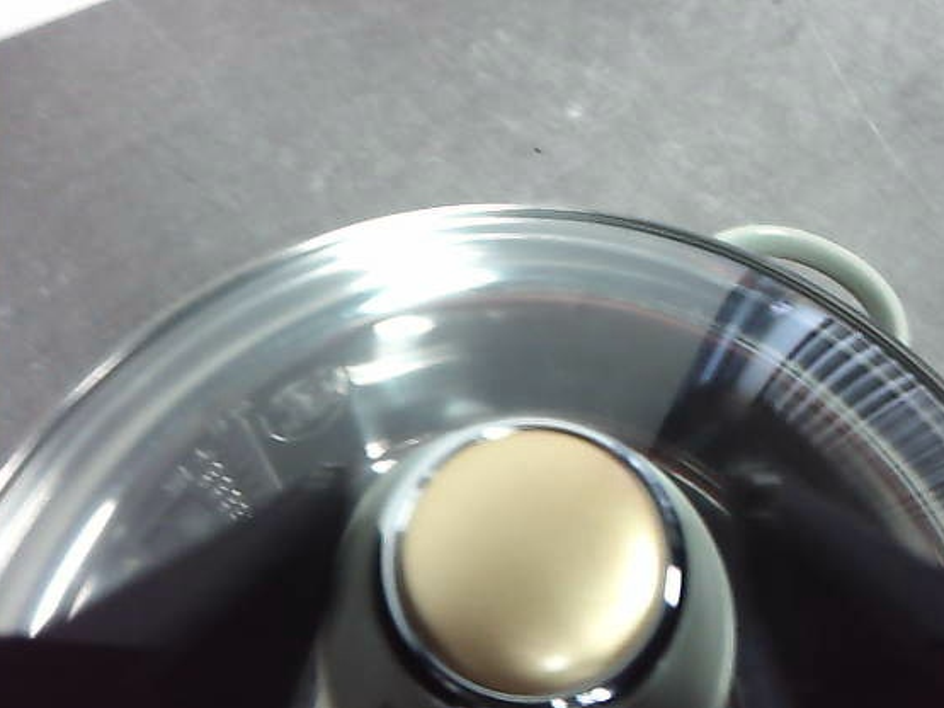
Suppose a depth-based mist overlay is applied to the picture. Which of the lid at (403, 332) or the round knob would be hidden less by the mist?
the round knob
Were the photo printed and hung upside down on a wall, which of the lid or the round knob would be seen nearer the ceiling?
the round knob
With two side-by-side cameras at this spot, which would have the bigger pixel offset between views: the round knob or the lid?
the round knob
